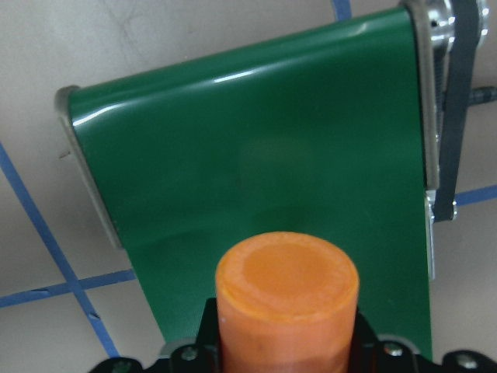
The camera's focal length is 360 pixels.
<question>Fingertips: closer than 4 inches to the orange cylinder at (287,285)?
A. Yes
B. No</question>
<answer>A</answer>
